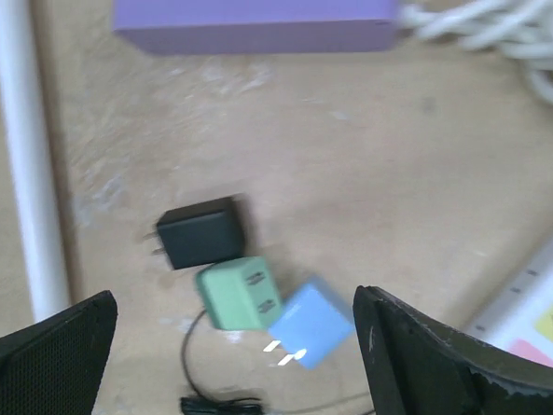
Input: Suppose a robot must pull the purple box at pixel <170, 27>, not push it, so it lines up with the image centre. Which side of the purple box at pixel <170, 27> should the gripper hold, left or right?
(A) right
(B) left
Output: (A) right
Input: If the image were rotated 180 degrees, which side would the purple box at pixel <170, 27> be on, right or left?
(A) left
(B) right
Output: (B) right
